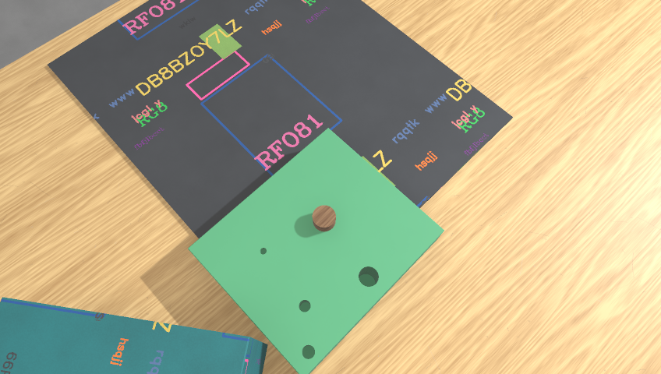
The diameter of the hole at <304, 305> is 0.3 inches.
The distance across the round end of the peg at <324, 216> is 0.7 inches.
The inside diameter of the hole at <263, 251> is 0.2 inches.
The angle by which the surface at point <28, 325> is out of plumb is 90°.
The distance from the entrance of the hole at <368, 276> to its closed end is 1.0 inches.
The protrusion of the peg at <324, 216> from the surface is 0.4 inches.
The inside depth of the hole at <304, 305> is 0.4 inches.
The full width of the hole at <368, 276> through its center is 0.6 inches.
